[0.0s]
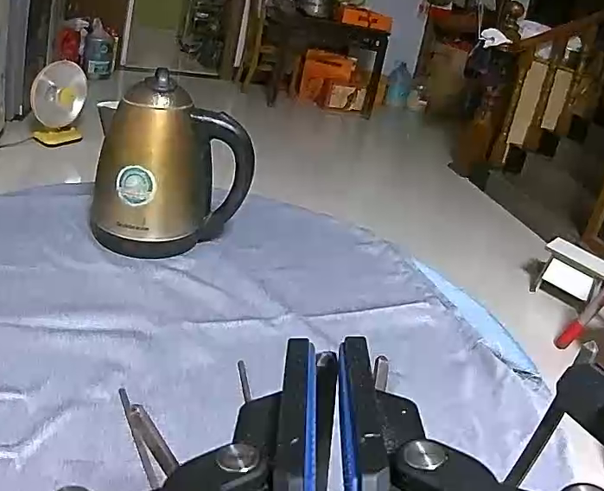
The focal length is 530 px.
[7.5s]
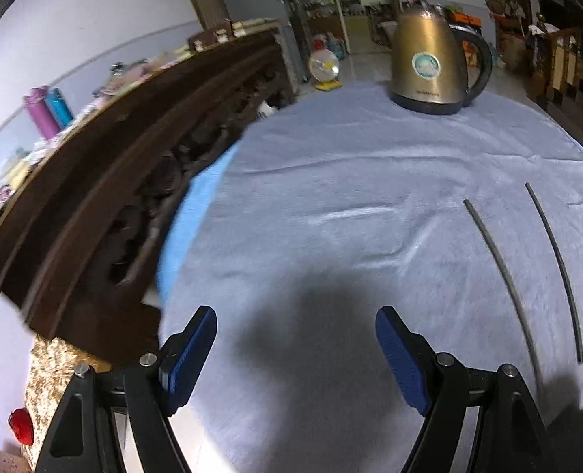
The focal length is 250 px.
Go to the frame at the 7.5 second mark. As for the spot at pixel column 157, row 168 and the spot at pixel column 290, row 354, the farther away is the spot at pixel column 157, row 168.
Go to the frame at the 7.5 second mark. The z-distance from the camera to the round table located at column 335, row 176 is 1.0 ft.
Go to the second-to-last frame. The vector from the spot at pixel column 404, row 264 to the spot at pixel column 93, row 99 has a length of 10.3 ft.
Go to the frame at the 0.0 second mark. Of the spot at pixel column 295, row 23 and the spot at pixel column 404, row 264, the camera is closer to the spot at pixel column 404, row 264.
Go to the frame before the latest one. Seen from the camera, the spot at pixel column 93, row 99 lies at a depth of 10.9 ft.
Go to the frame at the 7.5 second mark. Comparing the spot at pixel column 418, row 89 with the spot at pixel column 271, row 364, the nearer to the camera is the spot at pixel column 271, row 364.
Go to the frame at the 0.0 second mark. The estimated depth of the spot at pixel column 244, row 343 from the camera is 1.9 ft.
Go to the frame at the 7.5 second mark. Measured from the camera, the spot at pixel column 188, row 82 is 1.1 ft away.
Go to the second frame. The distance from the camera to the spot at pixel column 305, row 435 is 0.5 ft.
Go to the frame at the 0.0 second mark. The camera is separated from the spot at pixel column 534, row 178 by 10.1 ft.
